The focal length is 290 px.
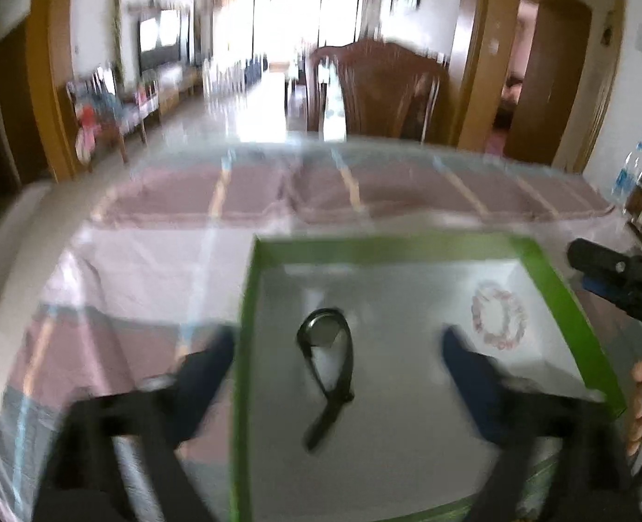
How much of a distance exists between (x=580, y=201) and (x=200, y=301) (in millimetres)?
803

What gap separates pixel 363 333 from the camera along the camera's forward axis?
0.240 metres

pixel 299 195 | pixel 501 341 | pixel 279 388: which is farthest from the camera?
pixel 299 195

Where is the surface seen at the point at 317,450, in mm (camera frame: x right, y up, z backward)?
(-4, -133, -169)

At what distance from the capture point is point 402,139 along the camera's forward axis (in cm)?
82.5

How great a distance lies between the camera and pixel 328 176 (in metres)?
0.434

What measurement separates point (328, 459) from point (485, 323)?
0.636 ft

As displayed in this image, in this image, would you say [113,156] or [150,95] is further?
[150,95]

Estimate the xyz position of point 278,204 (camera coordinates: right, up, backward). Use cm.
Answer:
(-5.6, 7.5, -37.4)

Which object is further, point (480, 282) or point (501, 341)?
point (480, 282)

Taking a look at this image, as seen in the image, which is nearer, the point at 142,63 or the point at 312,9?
the point at 142,63

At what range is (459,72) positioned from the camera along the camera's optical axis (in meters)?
1.621

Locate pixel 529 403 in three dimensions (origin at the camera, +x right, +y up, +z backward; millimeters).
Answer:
(62, -44, -61)

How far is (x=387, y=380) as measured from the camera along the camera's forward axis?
8.27 inches

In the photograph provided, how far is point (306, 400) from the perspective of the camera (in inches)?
7.46

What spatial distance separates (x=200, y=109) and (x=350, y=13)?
3396 mm

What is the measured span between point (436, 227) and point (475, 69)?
77.58 inches

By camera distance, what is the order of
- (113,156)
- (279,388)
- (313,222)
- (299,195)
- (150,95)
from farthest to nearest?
(150,95) → (113,156) → (299,195) → (313,222) → (279,388)

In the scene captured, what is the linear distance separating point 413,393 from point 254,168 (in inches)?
15.57

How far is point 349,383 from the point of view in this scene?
20.4cm

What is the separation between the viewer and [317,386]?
0.654ft

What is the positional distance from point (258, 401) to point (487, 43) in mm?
2307

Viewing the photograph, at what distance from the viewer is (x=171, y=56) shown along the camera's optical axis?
321.9 cm
